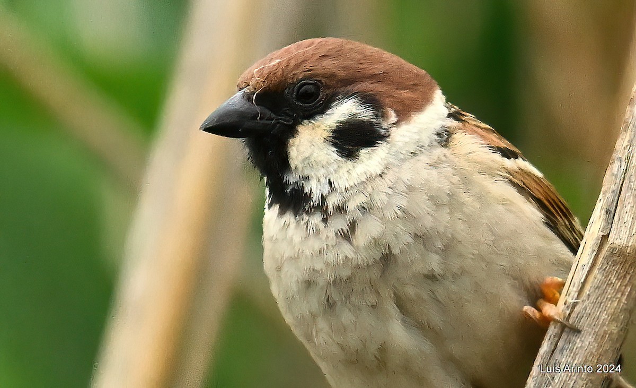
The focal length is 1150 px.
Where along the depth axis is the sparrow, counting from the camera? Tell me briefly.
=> About 154 mm.
